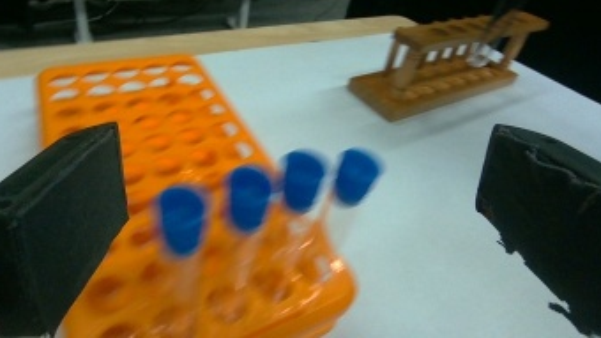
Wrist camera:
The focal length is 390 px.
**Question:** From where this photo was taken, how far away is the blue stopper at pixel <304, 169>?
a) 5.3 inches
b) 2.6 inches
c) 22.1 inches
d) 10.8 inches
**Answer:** a

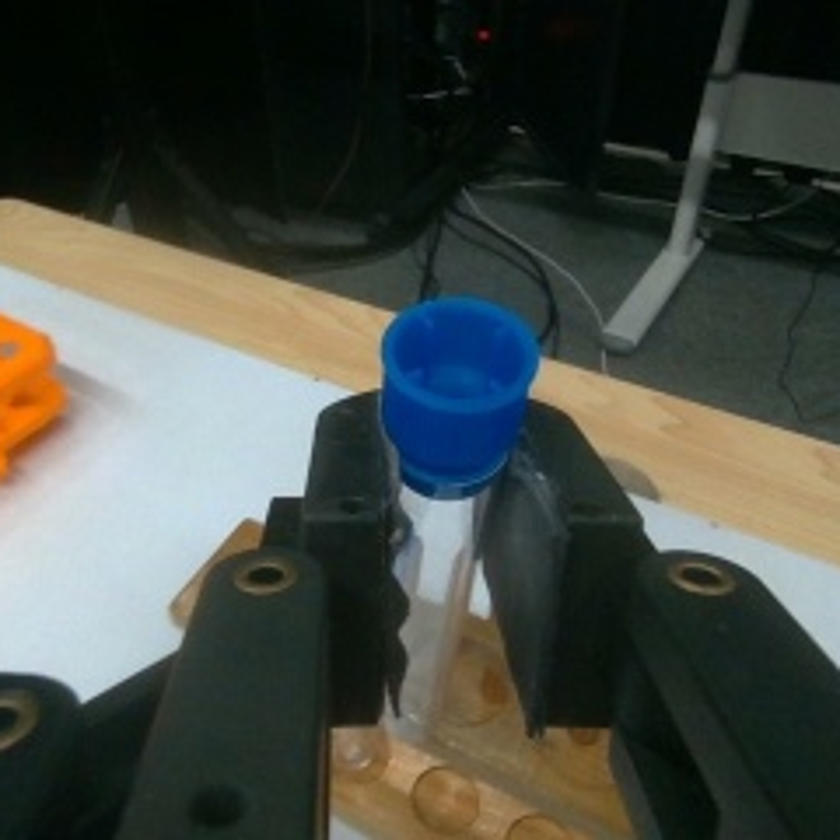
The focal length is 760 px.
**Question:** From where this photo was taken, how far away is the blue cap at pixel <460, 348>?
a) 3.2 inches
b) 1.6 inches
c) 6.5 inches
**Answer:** a

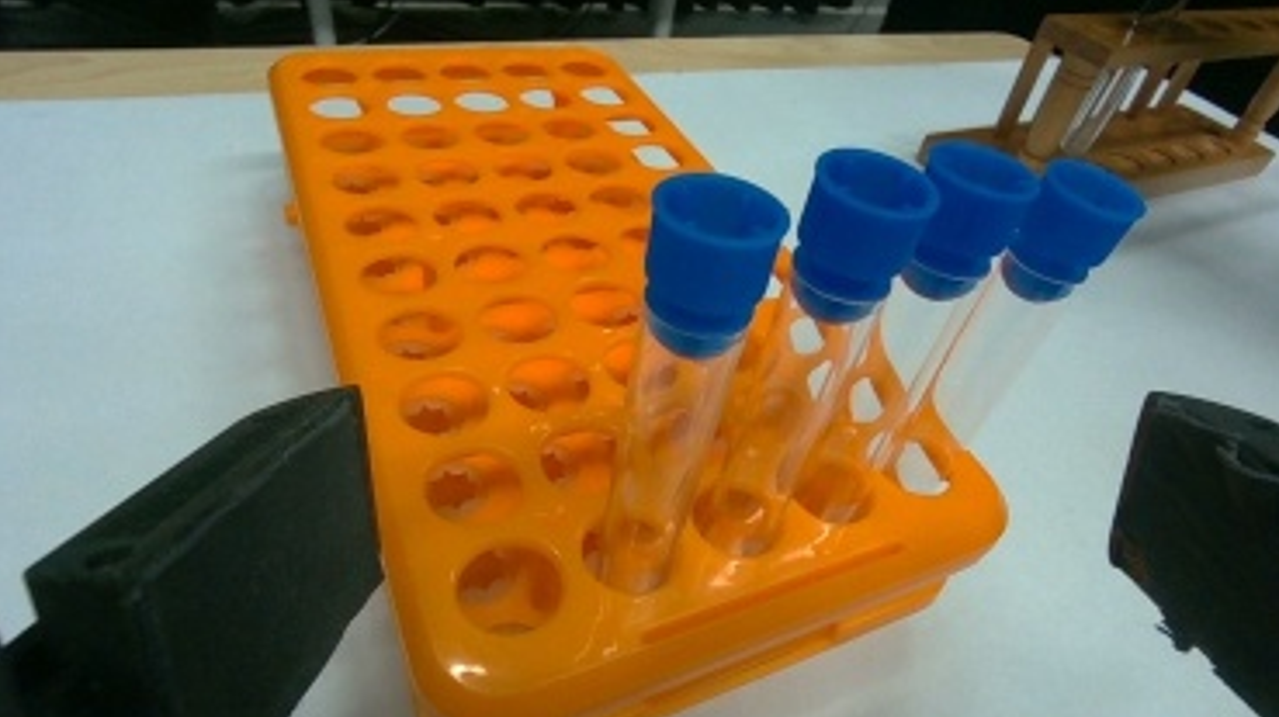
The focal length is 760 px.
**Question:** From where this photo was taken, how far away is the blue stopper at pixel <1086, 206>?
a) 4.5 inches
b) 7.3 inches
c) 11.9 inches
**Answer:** a

